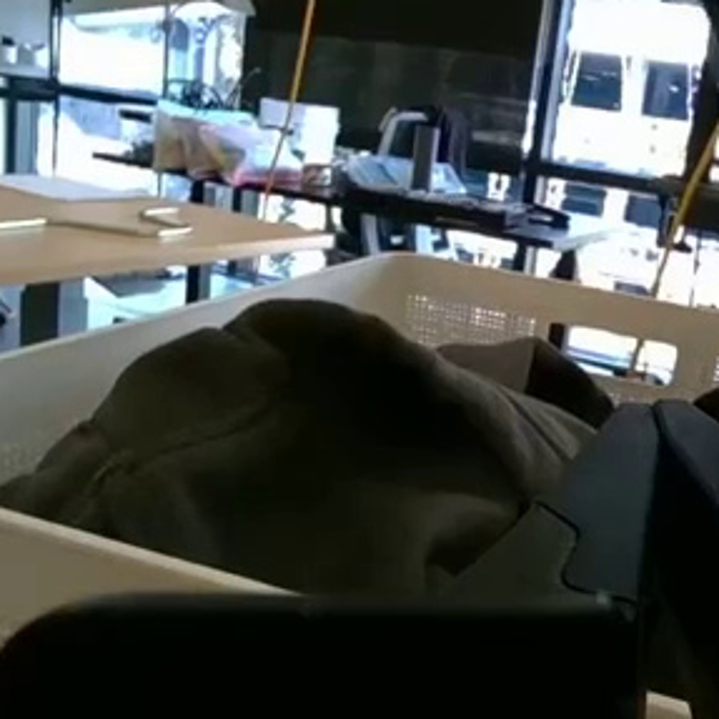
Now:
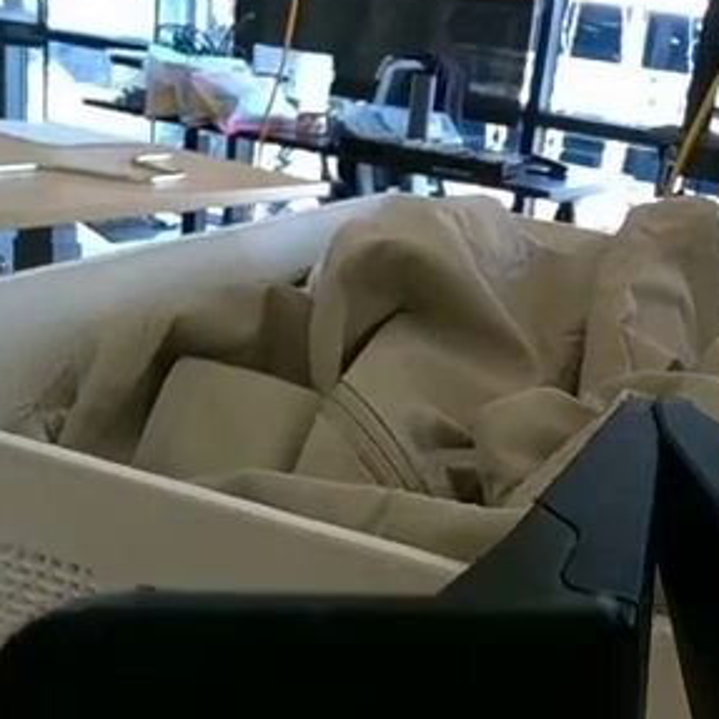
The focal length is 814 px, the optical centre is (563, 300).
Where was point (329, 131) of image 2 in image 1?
[334, 182]
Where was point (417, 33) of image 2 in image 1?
[420, 85]
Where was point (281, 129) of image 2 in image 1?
[286, 180]
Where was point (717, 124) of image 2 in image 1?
[717, 173]
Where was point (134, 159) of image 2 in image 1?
[141, 213]
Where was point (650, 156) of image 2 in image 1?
[651, 203]
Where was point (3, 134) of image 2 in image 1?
[13, 189]
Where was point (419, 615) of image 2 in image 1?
on the gripper
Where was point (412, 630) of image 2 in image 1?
on the gripper
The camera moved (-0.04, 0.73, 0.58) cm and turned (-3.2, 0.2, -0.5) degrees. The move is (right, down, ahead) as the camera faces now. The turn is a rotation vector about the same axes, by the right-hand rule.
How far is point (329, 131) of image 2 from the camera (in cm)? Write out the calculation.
In image 1: (334, 182)
Lens distortion: small
With the camera's turn undone = (334, 182) rotated by (3.2, -0.2, 0.5) degrees = (330, 133)
Shift in y = 133 − 131 = 2 px, too small to triangulate
Estimated depth ≈ 256.2 cm
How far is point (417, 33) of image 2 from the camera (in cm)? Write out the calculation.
In image 1: (420, 85)
Lens distortion: small
With the camera's turn undone = (420, 85) rotated by (3.2, -0.2, 0.5) degrees = (417, 34)
Shift in y = 34 − 33 = 1 px, too small to triangulate
Estimated depth ≈ 347.1 cm
